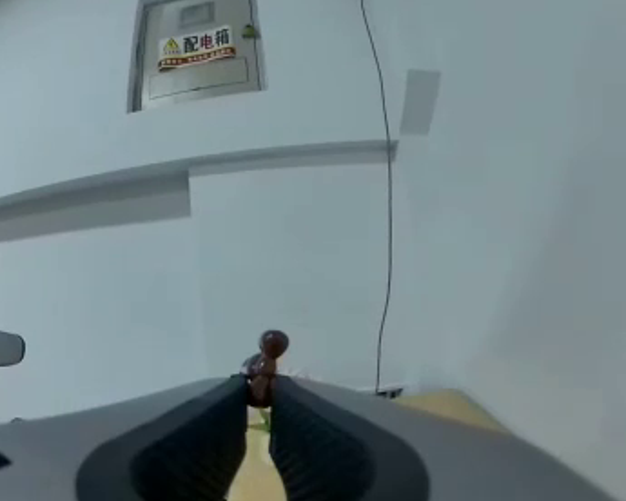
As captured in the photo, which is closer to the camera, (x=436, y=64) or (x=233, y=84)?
(x=436, y=64)

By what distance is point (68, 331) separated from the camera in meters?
0.801

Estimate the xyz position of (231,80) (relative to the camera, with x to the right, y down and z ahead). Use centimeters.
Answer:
(-24.8, -55.4, 77.1)

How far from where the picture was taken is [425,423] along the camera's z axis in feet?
0.236

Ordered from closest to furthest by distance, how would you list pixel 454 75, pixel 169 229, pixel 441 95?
1. pixel 454 75
2. pixel 441 95
3. pixel 169 229

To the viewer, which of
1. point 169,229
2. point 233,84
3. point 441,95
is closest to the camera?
point 441,95

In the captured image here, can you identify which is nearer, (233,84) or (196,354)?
(233,84)

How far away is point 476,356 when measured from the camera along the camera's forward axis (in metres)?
0.699

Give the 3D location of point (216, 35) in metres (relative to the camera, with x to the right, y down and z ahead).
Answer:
(-0.305, -0.753, 0.760)

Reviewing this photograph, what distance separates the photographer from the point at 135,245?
83.9 centimetres

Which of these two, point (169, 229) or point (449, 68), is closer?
point (449, 68)

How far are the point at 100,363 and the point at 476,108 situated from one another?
1466mm

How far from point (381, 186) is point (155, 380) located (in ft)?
3.424

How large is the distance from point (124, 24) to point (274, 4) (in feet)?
1.858

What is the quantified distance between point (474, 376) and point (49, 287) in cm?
151.2

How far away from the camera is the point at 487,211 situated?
2.073 ft

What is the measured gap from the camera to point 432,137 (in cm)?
79.1

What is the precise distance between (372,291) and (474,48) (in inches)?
27.91

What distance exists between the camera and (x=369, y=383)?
86.1 centimetres

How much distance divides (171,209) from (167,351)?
51.1 cm

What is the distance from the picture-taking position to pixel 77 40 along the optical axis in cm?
64.7

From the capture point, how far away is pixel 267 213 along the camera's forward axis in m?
0.804

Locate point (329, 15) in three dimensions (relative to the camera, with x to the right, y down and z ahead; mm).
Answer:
(87, -789, 763)
